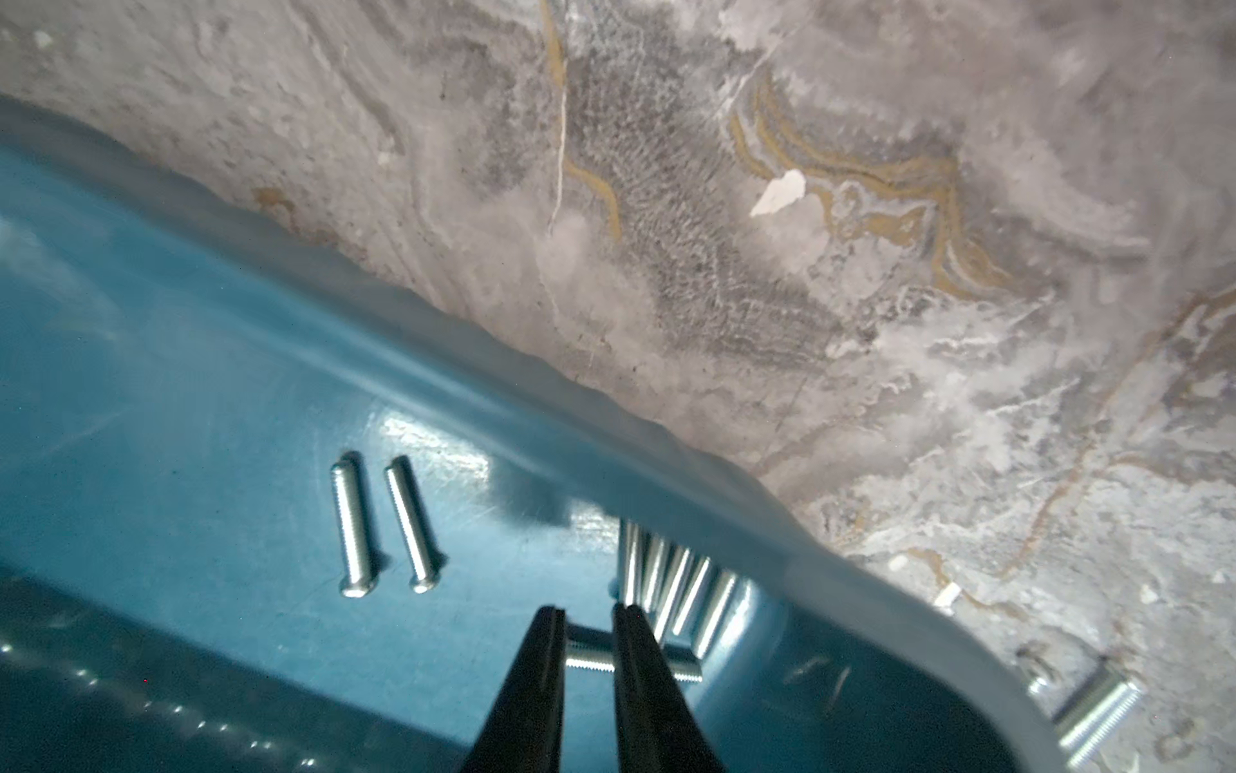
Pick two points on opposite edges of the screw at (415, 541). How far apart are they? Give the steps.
Actual size: about 3.6 cm
Edges: (397, 459), (427, 591)
Size in the image = sqrt((427 - 397)^2 + (591 - 459)^2) = 135 px
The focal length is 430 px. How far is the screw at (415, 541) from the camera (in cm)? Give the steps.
Distance = focal length * actual size / size in the image = 430 * 3.6 / 135 = 11.5 cm
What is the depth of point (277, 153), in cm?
9.7
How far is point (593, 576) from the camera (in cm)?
12.2
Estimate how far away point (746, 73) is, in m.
0.093
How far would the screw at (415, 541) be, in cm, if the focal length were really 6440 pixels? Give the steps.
Distance = focal length * actual size / size in the image = 6440 * 3.6 / 135 = 171.7 cm
